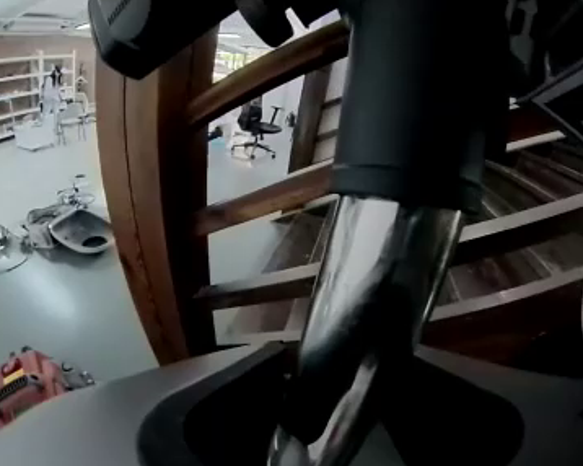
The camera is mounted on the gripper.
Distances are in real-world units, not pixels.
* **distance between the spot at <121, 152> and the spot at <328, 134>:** 152.9 cm
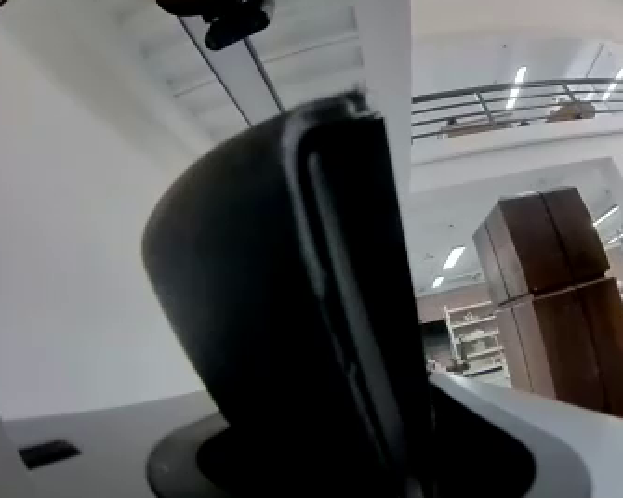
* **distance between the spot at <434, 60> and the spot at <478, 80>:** 82.1 cm
